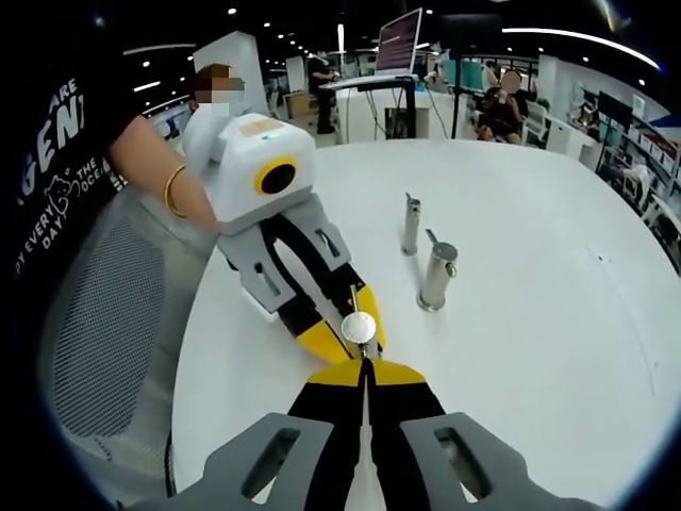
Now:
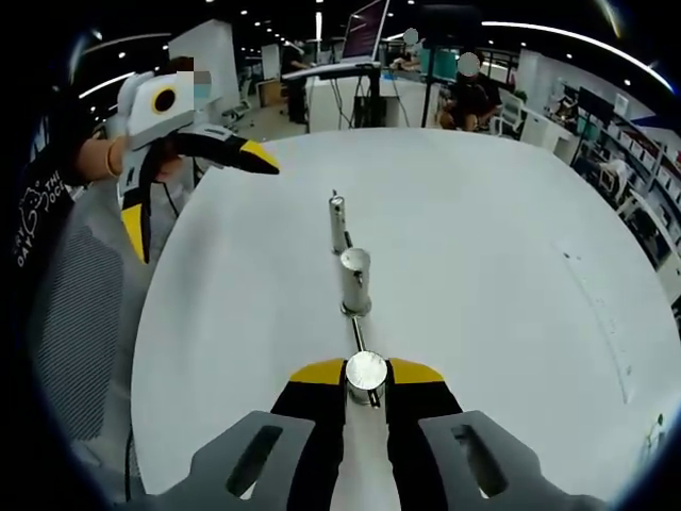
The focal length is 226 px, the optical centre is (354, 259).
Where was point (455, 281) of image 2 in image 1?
[512, 279]
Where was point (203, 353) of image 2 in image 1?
[271, 350]
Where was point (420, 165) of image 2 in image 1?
[467, 175]
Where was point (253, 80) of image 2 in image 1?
[280, 92]
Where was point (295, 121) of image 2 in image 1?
[322, 133]
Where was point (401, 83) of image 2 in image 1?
[432, 95]
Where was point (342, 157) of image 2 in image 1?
[393, 165]
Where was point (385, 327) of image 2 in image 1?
[458, 320]
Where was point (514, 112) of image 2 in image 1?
[538, 121]
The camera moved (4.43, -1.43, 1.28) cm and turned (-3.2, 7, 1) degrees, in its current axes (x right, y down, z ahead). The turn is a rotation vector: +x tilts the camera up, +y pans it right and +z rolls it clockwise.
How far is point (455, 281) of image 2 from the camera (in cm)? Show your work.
Match in image 1: (512, 279)
Lens distortion: too large to triangulate
Estimated depth ≈ 20.8 cm
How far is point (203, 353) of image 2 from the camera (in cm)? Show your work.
Match in image 1: (271, 350)
Lens distortion: too large to triangulate
Estimated depth ≈ 15.8 cm
